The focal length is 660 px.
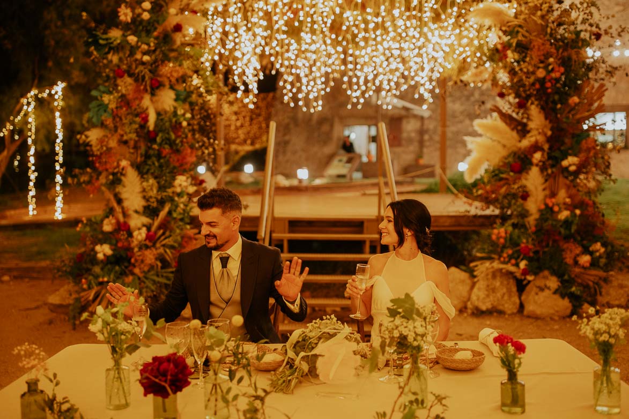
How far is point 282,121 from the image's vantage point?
16.5 meters

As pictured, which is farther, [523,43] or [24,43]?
[24,43]

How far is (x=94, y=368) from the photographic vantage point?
253 cm

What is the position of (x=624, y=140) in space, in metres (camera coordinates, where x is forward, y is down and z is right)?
(9.95, -1.05, 4.72)

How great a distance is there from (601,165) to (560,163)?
50 centimetres

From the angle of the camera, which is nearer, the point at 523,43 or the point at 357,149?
the point at 523,43

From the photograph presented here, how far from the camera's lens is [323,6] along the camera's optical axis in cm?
786

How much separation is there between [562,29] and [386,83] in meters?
2.96

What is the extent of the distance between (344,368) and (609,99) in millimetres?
8454

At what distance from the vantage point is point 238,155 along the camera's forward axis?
17609mm

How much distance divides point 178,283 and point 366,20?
7.30 metres

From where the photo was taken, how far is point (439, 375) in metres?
2.43

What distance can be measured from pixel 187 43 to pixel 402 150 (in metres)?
10.8

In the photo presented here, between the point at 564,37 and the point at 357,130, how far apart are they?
10651 millimetres

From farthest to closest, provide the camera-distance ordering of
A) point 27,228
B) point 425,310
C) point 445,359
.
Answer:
point 27,228 → point 445,359 → point 425,310

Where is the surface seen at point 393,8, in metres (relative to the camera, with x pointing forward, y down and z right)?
(9.15, -2.80, 1.10)

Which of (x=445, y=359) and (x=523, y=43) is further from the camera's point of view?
(x=523, y=43)

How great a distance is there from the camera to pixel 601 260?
256 inches

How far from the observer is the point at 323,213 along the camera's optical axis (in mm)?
8086

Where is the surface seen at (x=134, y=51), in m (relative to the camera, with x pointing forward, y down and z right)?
(5.96, -1.44, -1.63)

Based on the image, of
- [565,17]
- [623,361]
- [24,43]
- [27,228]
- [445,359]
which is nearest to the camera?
[445,359]

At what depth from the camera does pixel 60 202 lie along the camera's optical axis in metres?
15.1

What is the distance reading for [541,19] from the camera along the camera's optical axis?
6.35 m
